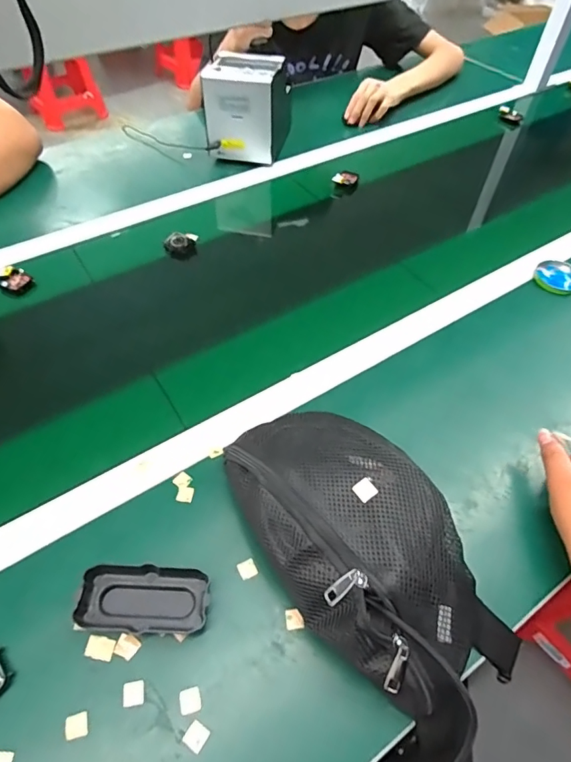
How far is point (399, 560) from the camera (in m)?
0.36
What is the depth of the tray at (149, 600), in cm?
40.4
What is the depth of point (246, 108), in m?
0.81
